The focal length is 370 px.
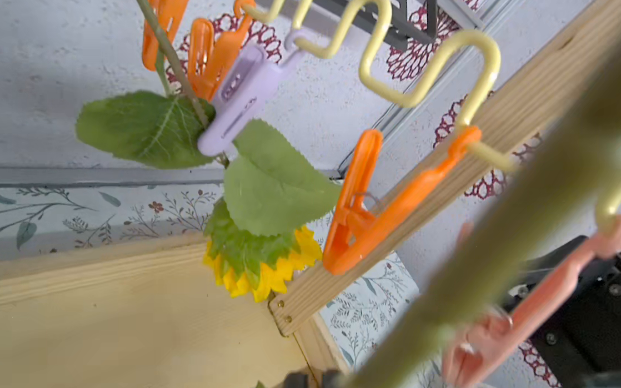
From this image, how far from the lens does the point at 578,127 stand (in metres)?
0.051

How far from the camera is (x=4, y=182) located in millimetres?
426

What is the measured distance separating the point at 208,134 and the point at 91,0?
270 millimetres

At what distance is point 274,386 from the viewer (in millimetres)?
451

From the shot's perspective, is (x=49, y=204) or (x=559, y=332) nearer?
(x=559, y=332)

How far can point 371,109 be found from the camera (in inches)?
31.34

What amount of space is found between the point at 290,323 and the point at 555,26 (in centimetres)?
66.5

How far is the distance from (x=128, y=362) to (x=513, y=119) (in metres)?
0.416

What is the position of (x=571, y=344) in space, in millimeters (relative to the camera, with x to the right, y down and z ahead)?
(149, 80, 209)

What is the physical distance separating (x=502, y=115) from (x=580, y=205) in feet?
0.981

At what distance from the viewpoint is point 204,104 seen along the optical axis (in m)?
0.190

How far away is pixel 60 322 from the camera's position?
0.362 m

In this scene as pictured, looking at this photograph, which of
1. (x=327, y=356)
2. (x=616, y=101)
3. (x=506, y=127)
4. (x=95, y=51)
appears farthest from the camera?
(x=327, y=356)

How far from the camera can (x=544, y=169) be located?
0.053m

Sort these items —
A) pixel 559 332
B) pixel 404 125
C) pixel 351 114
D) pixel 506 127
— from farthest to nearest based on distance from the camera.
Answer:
pixel 404 125
pixel 351 114
pixel 506 127
pixel 559 332

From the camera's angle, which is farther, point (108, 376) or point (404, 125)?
point (404, 125)

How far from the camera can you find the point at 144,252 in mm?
406

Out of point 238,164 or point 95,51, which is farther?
point 95,51

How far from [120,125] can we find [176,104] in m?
0.030

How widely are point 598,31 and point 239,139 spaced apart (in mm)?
274

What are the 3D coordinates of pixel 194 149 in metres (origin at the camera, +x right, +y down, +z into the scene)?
(-0.064, -0.024, 0.207)

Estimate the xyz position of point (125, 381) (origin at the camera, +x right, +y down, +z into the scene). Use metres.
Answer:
(-0.175, 0.166, 0.366)

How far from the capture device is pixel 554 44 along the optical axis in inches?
11.22
